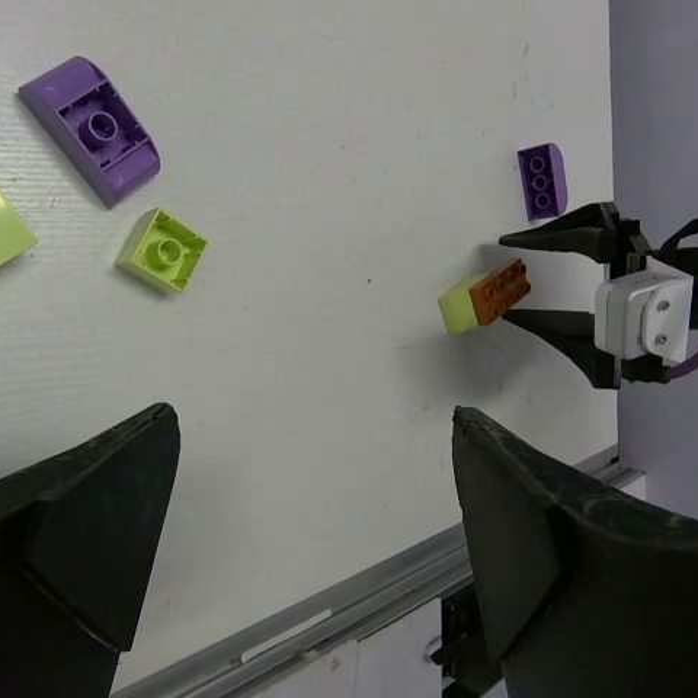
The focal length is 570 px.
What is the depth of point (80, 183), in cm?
27.8
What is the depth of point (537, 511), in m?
0.085
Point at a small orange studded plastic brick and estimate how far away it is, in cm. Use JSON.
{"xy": [495, 294], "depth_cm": 44.5}
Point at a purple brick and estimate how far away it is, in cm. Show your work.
Position in the image: (74, 101)
Edges: (63, 150), (124, 102)
Span in pixels = √((124 - 63)² + (150 - 102)²) = 78 px
Actual span ≈ 3.6 cm
Depth = focal length · actual span / span in pixels = 570 · 3.6 / 78 = 26.3 cm
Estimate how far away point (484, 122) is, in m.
0.479
